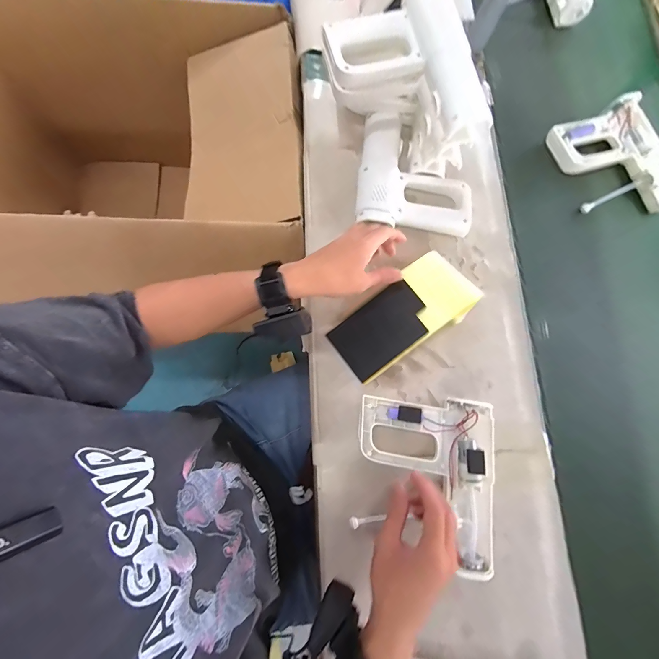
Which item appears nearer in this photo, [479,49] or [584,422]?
[584,422]

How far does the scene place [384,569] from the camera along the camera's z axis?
0.311 m

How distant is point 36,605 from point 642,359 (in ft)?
2.533

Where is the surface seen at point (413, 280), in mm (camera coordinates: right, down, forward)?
(122, -71, 451)

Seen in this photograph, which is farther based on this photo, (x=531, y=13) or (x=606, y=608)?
(x=606, y=608)

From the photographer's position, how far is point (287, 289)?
0.367 m

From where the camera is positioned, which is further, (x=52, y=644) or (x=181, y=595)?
(x=181, y=595)

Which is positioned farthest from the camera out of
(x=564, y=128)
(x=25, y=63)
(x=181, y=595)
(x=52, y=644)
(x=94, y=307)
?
(x=25, y=63)

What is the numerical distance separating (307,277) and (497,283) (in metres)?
0.318

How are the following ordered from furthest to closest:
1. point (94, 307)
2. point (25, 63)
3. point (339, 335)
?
point (25, 63)
point (339, 335)
point (94, 307)

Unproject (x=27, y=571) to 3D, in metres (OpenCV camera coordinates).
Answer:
(-0.163, 0.131, 0.168)

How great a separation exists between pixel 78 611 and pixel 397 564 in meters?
0.258

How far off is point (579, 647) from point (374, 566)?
1.116 ft

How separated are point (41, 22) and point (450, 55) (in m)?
0.738

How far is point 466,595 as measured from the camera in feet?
1.352

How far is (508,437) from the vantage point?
455 mm

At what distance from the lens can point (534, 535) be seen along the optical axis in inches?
16.68

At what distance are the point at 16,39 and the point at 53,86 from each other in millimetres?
100

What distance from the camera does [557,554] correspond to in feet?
1.375

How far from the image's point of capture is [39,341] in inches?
9.80

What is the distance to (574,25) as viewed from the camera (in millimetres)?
648

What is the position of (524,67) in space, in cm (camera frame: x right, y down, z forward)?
(42.5, -57.1, 67.7)

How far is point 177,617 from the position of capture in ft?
0.790
